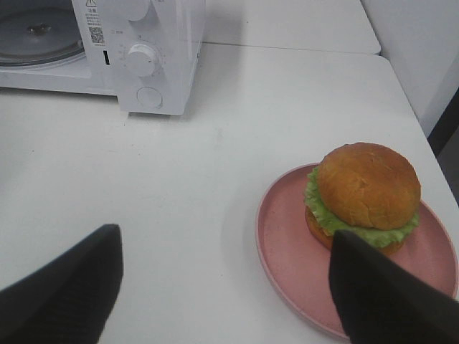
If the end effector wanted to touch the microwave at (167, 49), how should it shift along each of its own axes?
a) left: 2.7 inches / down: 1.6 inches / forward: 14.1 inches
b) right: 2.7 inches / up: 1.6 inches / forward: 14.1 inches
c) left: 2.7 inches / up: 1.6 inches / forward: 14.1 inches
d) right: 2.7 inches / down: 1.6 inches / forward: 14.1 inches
c) left: 2.7 inches / up: 1.6 inches / forward: 14.1 inches
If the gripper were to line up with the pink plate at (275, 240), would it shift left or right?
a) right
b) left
a) right
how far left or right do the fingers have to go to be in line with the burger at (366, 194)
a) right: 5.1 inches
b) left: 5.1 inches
a) right: 5.1 inches
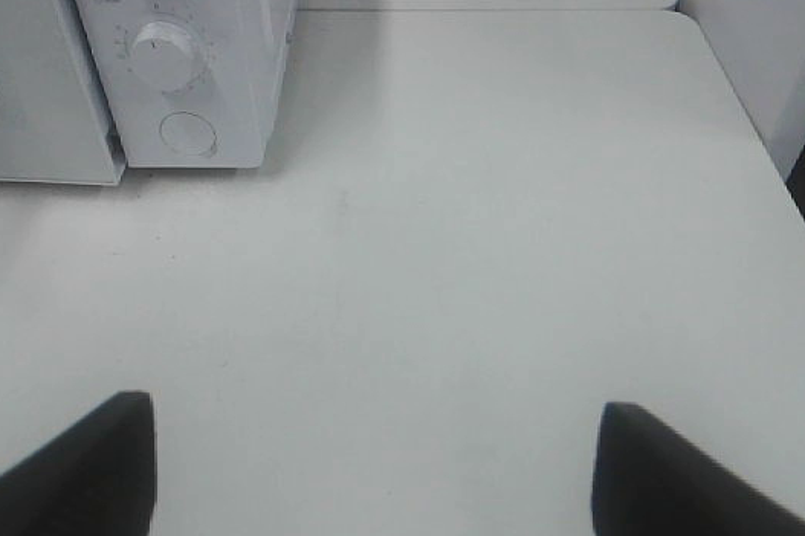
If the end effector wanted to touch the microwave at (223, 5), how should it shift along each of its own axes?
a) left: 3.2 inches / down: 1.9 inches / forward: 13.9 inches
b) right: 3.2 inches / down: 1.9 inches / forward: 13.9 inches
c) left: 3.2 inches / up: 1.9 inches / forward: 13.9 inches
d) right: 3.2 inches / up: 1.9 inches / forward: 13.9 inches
c) left: 3.2 inches / up: 1.9 inches / forward: 13.9 inches
